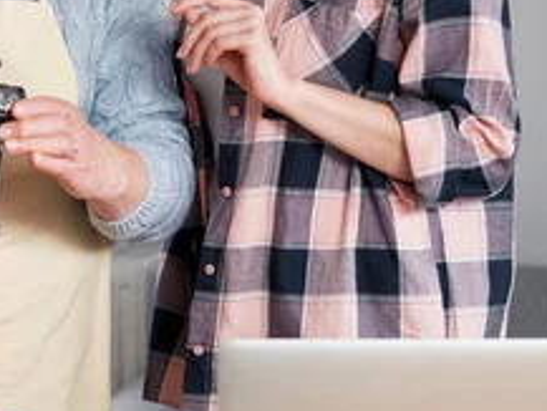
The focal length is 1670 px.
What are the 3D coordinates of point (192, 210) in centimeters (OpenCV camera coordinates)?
(-9, 1, 187)

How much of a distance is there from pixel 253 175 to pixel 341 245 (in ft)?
0.39

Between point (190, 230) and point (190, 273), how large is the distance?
6cm

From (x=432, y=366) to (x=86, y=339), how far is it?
0.63m

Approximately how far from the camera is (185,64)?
5.84 ft

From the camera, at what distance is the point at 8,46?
1.66 metres

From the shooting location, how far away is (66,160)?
1521 millimetres

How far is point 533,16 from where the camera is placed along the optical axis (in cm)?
311

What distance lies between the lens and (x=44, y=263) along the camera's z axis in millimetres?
1709

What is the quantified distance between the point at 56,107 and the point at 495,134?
474 millimetres

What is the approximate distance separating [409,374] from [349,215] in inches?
21.6

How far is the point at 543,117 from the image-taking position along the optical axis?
3.13 m

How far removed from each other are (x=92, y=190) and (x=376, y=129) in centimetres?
31

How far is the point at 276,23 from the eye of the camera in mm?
1763

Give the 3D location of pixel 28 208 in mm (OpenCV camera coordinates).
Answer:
(-250, 3, 1705)

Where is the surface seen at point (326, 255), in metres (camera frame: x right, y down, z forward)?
(0.05, 0.05, 1.77)

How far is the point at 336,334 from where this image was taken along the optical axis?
69.8 inches

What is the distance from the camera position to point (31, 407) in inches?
67.8
